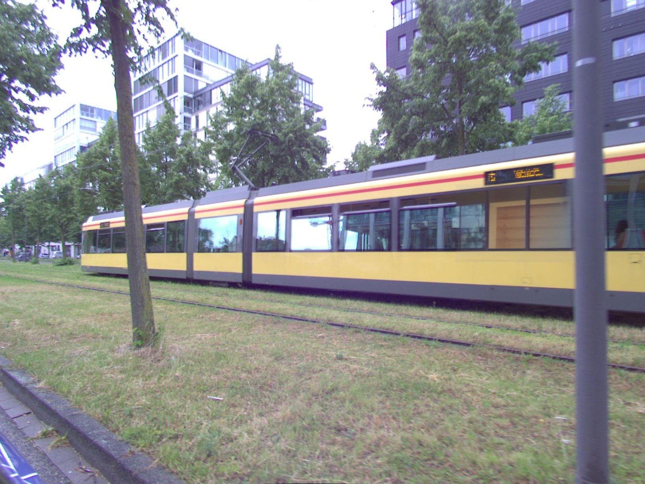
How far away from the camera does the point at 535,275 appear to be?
7492mm

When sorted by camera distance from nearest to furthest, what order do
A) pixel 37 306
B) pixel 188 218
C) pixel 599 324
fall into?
pixel 599 324, pixel 37 306, pixel 188 218

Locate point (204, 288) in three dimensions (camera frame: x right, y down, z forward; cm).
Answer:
(-414, 159, 1399)

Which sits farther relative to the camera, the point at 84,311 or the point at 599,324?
the point at 84,311

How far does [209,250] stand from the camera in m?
14.3

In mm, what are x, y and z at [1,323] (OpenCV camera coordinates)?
(-5841, 1444, 7225)

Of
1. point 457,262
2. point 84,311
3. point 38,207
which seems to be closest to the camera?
point 457,262

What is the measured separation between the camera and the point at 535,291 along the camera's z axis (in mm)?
7485

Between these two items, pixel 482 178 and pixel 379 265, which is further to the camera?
pixel 379 265

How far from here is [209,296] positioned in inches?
467

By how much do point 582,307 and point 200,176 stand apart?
27377mm

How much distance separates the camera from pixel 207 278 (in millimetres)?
14450

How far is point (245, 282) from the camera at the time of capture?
42.6 feet

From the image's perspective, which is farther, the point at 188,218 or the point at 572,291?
the point at 188,218

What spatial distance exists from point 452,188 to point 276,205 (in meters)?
5.55

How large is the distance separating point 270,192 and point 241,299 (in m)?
3.57

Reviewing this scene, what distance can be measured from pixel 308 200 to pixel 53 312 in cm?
661

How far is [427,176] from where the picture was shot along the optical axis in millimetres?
8993

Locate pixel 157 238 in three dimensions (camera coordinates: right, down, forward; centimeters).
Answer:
(-693, -13, 1674)

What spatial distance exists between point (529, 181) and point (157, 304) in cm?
890

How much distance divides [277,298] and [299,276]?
36.0 inches

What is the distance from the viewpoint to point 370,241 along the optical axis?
9.88 meters

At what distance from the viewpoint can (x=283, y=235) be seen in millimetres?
12169
